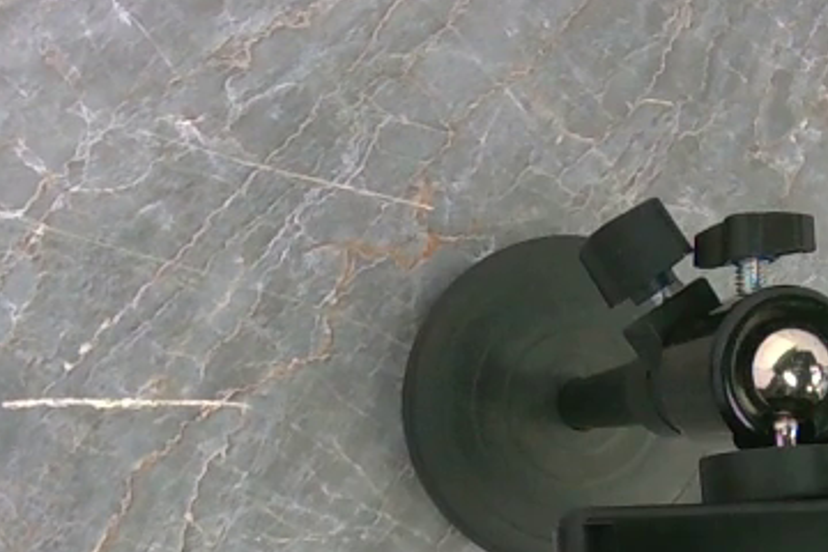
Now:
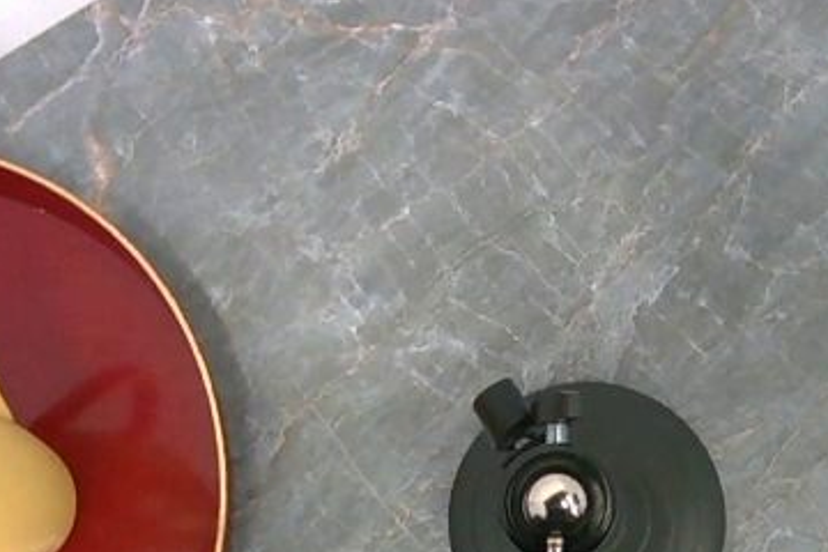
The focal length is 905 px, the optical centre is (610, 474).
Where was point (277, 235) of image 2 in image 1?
out of view
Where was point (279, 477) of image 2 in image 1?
out of view
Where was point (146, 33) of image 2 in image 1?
out of view
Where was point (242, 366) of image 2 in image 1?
out of view
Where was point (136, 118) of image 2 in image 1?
out of view
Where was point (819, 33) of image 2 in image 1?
out of view
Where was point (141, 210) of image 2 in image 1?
out of view
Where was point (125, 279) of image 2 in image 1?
out of view
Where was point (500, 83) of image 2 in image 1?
out of view
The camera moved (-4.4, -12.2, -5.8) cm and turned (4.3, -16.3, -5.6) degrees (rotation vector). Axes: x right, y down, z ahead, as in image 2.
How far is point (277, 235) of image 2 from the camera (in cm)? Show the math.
In image 1: out of view, so can't triangulate
Depth ≈ 38.8 cm
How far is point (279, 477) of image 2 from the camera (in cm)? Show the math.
In image 1: out of view, so can't triangulate
Depth ≈ 37.9 cm
